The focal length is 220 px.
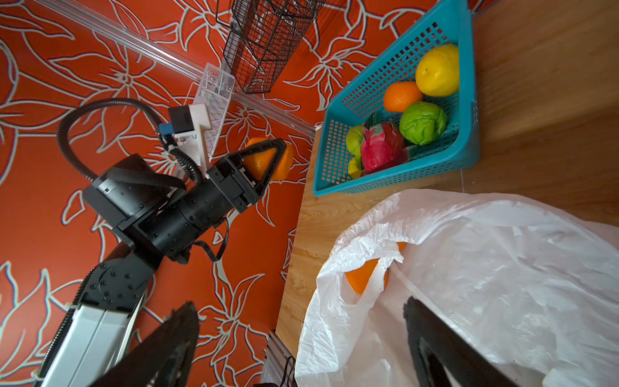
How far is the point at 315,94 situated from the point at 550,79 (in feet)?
1.839

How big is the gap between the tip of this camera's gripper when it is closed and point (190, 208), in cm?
22.6

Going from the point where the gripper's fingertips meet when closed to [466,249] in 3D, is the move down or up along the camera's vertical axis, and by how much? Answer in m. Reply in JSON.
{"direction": "down", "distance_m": 0.031}

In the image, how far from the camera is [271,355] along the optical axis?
696mm

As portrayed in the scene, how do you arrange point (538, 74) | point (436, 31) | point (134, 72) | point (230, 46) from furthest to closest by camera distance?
point (134, 72) → point (230, 46) → point (436, 31) → point (538, 74)

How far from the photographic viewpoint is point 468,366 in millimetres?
60

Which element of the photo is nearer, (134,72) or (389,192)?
(389,192)

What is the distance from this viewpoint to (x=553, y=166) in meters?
0.253

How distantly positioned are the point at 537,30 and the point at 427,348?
450 mm

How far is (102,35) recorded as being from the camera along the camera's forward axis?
0.645 metres

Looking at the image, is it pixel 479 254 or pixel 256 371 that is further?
pixel 256 371

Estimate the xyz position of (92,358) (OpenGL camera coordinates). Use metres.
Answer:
(-0.246, -0.187, -0.253)

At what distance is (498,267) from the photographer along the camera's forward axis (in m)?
0.268

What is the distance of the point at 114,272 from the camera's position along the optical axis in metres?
0.254

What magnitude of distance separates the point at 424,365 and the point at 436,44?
0.466 m

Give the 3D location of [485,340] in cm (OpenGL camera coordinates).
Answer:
(21.9, -17.1, -25.9)

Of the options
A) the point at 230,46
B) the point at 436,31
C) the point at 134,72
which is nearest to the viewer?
the point at 436,31

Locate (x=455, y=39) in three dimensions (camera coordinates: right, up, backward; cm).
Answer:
(25.7, 23.3, -36.4)

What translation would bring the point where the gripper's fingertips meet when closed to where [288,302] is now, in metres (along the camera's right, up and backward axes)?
(-0.046, -0.297, -0.605)

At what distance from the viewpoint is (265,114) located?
2.811ft

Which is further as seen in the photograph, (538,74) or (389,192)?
(389,192)

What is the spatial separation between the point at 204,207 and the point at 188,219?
24mm

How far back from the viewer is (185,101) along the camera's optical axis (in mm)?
727

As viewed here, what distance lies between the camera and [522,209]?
15.8 centimetres

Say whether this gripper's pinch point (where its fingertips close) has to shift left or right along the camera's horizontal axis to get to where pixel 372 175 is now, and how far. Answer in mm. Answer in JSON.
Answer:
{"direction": "right", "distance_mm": 119}

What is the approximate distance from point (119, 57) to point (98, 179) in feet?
2.104

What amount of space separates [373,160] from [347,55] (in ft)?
1.067
